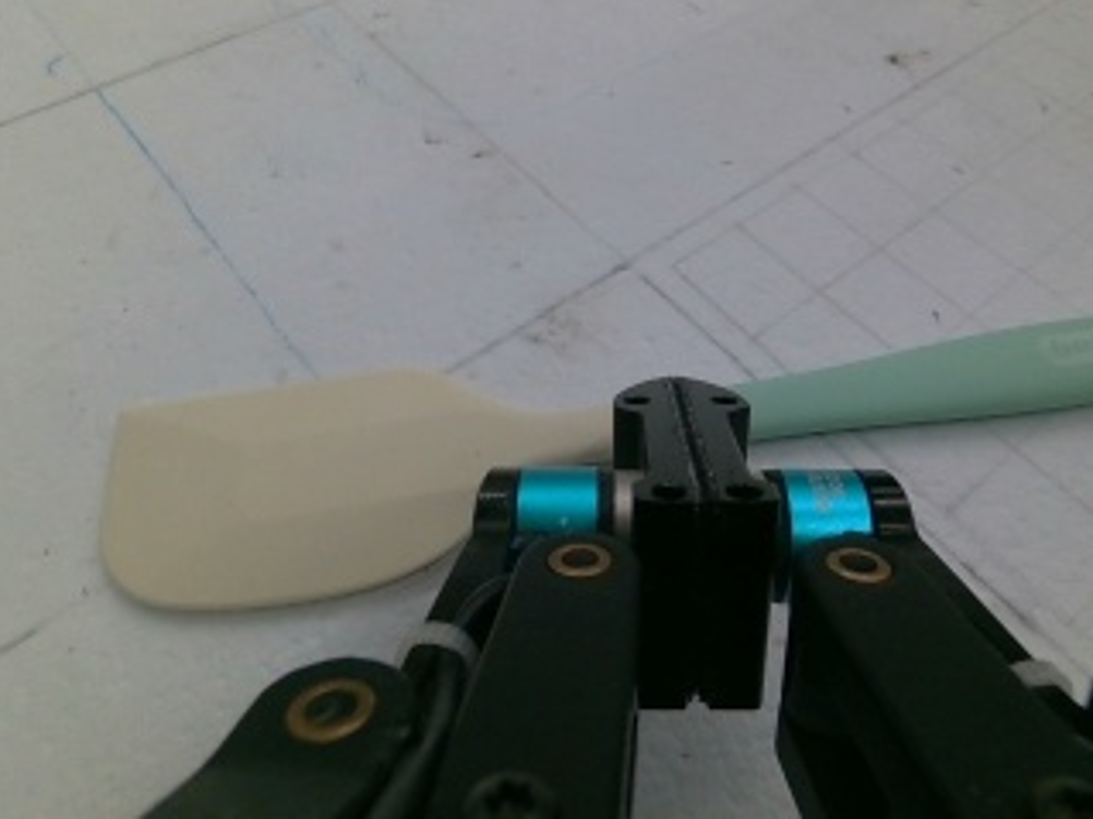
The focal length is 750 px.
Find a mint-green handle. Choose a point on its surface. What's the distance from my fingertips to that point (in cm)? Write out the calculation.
Where the fingertips would meet: pixel (666, 457), depth ≈ 11.4 cm
Mint-green handle: pixel (1091, 361), depth ≈ 13.7 cm
Ahead = object depth - fingertip depth = 13.7 - 11.4 = 2.3 cm
Right of the fingertips ≈ 8.1 cm
Down from the fingertips ≈ -1.6 cm
Total distance = √(ahead² + right² + down²) = √(2.3² + 8.1² + (-1.6)²) = 8.6 cm
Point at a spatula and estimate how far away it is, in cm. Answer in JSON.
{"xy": [292, 488], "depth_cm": 12.6}
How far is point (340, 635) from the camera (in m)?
0.113
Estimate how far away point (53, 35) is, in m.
0.195
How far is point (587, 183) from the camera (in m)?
0.170
